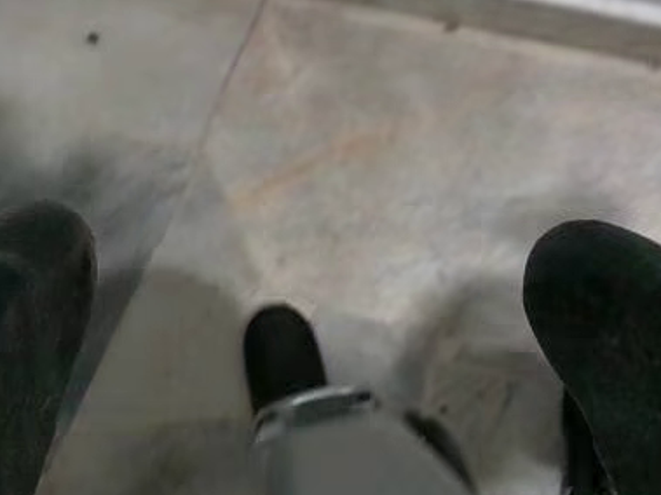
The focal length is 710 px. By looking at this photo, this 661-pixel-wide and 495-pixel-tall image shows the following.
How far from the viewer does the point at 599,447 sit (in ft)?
0.297

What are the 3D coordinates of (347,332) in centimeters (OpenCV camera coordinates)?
(1.5, 7.7, 66.3)

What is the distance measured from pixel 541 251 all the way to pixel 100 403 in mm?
595

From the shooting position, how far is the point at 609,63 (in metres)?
0.697

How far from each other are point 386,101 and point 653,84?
0.849ft

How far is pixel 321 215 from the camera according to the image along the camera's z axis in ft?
2.182

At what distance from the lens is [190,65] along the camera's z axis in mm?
658

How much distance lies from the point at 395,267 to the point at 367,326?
6.0 centimetres

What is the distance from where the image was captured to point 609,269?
91mm

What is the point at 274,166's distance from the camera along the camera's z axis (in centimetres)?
66.2

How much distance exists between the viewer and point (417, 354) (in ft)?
2.193

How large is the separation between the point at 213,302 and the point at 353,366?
14.0 cm

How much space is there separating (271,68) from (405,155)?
0.499 ft

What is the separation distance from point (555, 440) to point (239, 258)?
328 mm

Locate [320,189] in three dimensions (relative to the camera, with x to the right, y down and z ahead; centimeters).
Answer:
(-1.1, -5.5, 66.6)

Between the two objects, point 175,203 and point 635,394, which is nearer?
point 635,394

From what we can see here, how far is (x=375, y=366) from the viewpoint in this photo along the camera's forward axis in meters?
0.664

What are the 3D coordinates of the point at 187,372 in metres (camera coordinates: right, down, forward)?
(-0.130, 0.113, 0.645)

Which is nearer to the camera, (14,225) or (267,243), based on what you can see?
(14,225)

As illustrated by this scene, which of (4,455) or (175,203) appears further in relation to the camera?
(175,203)

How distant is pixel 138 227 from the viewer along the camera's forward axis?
64.7 cm
